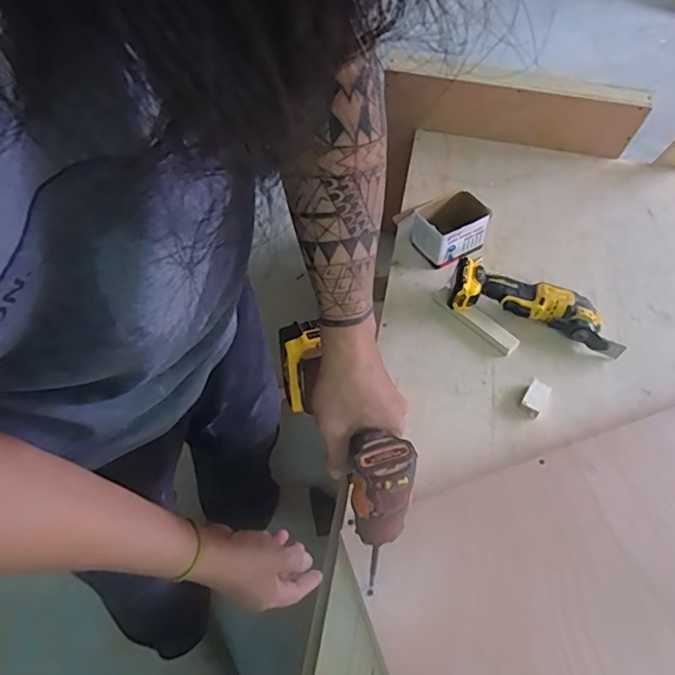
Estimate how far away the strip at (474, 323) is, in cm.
94.5
